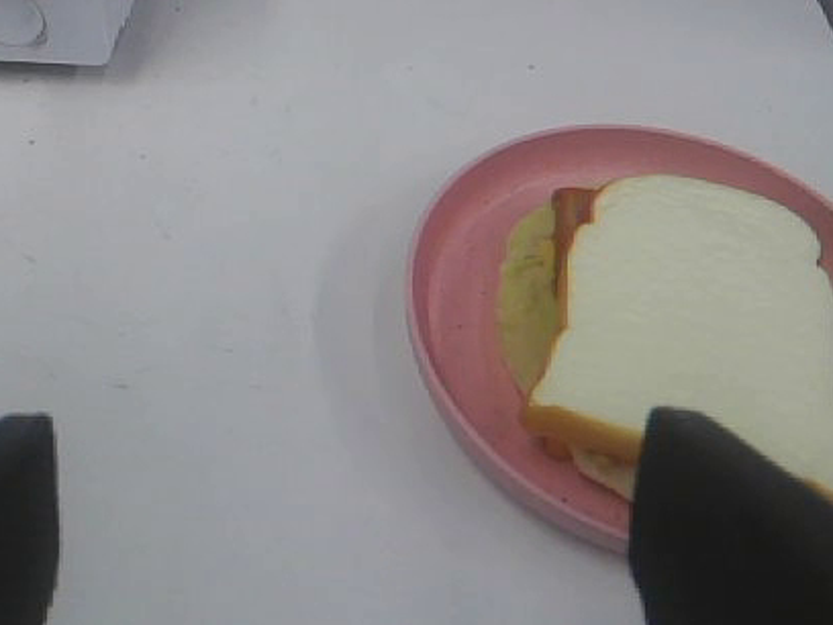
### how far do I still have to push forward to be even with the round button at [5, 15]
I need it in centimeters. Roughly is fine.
40 cm.

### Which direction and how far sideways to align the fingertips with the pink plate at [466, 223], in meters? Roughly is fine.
0.06 m to the right.

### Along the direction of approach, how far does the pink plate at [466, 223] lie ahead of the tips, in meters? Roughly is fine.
0.32 m.

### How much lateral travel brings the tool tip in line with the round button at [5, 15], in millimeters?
158 mm to the left.

